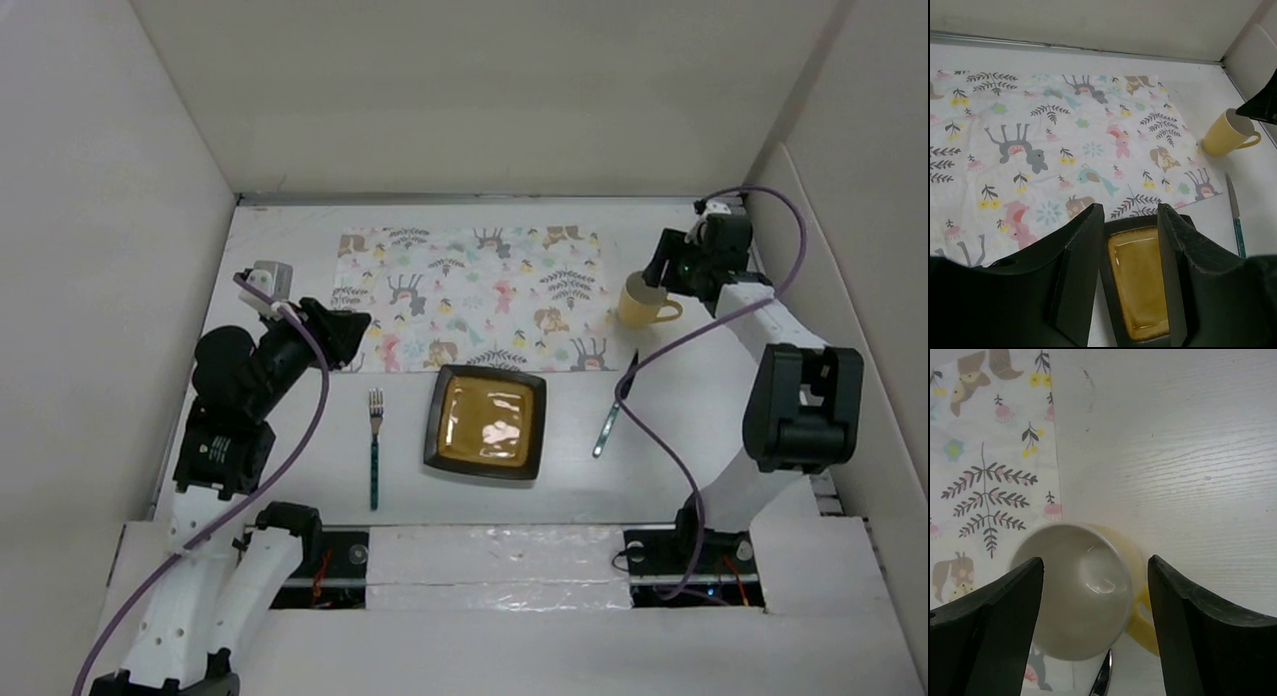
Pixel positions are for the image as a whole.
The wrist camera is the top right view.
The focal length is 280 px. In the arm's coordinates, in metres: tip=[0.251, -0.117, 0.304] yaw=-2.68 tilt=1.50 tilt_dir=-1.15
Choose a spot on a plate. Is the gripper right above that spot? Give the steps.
Plate: pixel (1136, 289)
Where the gripper would land: (1045, 304)
Error right in the image ≈ 0.122 m
Error up in the image ≈ 0.027 m
Image right, in the arm's axes = (cos(yaw), sin(yaw)) = (cos(-2.68), sin(-2.68)) = (-0.895, -0.445)
Image up, in the arm's axes = (-sin(yaw), cos(yaw)) = (0.445, -0.895)
Move = error right · image right + error up · image up = 0.122 · (-0.895, -0.445) + 0.027 · (0.445, -0.895) = (-0.097, -0.078) m
Goal = tip + move = (0.251, -0.117) + (-0.097, -0.078) = (0.154, -0.195) m
Distance to move = √((-0.097)² + (-0.078)²) = 0.124 m
Lined up (within 0.02 m)? 0.124 ≥ 0.02, so no
